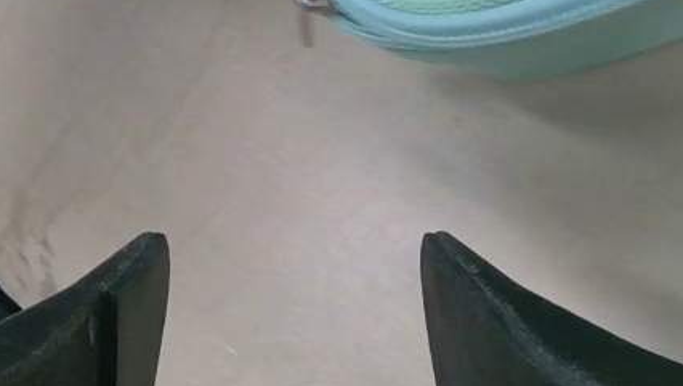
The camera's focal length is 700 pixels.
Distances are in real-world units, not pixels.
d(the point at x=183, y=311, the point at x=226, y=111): 84 millimeters
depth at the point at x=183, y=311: 283 millimeters
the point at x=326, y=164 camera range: 248 millimeters
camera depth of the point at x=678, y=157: 199 millimeters
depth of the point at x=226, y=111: 265 millimeters
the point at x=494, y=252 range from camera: 224 millimeters
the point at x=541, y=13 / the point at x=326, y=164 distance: 130 millimeters
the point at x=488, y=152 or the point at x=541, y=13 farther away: the point at x=488, y=152
